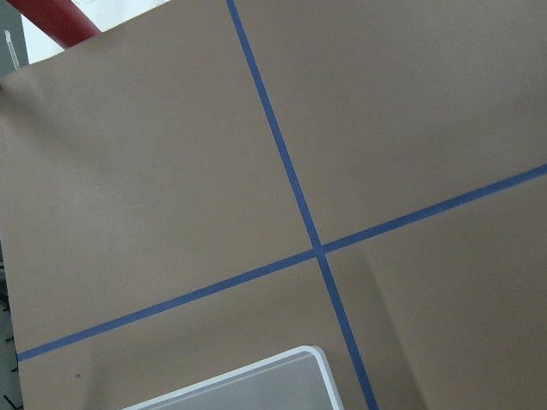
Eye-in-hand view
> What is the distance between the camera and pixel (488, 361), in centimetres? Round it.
39cm
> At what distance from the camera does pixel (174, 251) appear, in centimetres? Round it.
48cm
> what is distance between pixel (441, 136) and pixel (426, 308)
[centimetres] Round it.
19cm
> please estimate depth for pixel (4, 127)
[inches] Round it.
23in
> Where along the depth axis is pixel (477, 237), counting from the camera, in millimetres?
414mm
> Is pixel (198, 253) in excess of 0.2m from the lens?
yes
